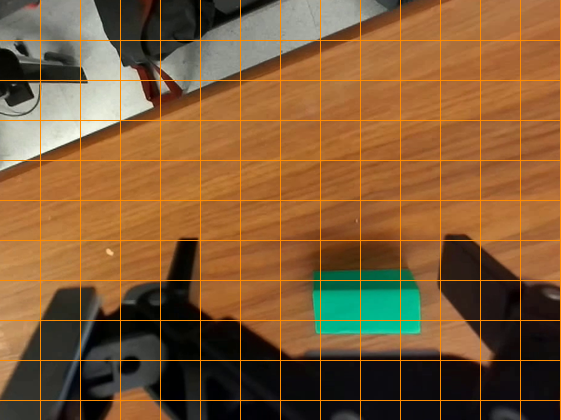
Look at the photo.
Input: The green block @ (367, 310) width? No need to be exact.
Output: Probably around 4 centimeters.
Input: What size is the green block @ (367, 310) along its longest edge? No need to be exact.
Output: around 6 centimeters
